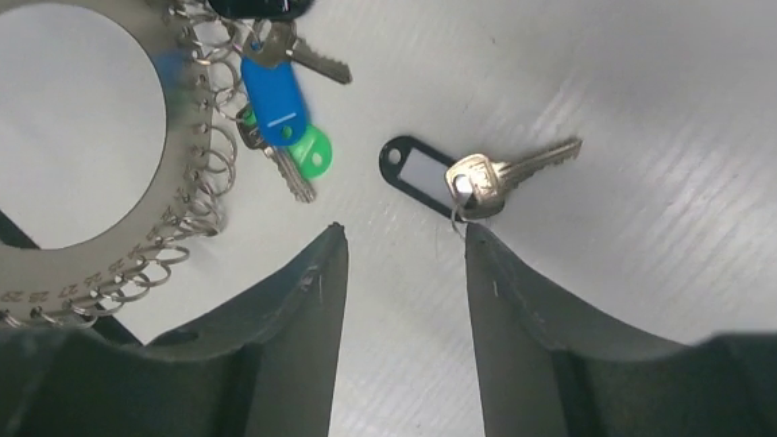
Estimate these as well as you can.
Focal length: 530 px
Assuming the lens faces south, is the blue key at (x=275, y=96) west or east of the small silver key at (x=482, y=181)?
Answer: East
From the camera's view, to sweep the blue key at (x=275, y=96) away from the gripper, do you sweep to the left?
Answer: Yes
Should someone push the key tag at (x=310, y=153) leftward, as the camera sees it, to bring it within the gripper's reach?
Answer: No
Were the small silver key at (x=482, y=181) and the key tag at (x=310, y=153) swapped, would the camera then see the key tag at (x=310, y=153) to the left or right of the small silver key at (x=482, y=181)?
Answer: Right
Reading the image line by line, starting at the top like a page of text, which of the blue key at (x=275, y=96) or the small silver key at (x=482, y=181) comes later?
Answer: The small silver key
